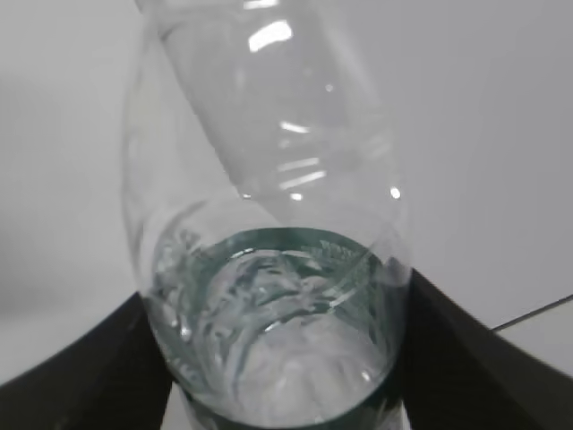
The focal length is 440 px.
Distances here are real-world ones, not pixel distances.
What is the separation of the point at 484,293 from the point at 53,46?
371 mm

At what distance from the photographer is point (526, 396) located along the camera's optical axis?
0.211 feet

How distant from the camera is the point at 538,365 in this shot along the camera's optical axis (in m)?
0.074

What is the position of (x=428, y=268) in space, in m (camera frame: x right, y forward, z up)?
(0.114, 0.359, -0.056)

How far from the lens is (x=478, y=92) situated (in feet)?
1.105

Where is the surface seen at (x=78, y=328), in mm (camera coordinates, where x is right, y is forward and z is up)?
(-109, 230, -67)

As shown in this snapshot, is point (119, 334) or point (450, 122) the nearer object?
point (119, 334)

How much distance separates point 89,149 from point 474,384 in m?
0.288

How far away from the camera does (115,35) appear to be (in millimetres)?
390

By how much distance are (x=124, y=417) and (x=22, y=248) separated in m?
0.184

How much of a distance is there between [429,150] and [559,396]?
0.308 meters

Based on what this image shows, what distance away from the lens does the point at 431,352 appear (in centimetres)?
9.0

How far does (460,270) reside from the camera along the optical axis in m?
0.347

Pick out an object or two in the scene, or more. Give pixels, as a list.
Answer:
- bottle (269,270)

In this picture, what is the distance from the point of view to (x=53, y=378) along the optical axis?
2.77 inches

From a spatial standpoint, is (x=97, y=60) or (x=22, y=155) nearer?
(x=22, y=155)

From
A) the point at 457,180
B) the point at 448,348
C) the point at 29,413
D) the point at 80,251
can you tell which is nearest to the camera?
the point at 29,413

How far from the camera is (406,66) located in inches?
14.24
